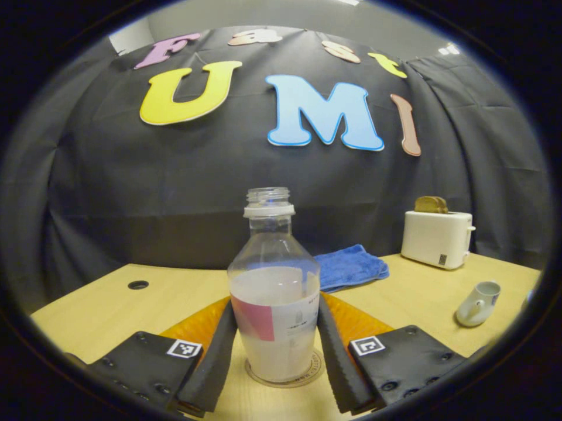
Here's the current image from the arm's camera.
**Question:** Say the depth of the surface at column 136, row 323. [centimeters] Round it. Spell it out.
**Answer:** Nineteen centimetres.

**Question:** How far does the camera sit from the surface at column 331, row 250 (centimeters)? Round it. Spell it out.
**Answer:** Fifty-two centimetres.

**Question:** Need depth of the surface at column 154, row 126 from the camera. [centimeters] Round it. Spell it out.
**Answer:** Forty-two centimetres.

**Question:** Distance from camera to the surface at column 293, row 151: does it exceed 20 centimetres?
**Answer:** Yes.

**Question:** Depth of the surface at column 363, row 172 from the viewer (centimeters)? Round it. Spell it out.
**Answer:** Fifty-one centimetres.

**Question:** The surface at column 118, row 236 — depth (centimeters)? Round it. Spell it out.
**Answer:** Forty-two centimetres.

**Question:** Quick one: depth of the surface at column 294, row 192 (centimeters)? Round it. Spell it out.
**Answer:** Forty-eight centimetres.

